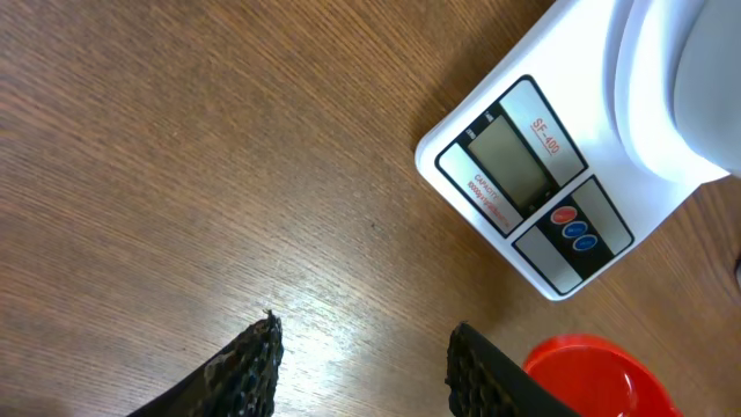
If the gripper wants to line up with the scale at pixel 559,160, which way should it move laterally?
=> right
Which sideways direction, as seen in the image, moves the gripper toward the display?
=> right
down or up in the image to keep the gripper away from the scale at pixel 559,160?
=> down
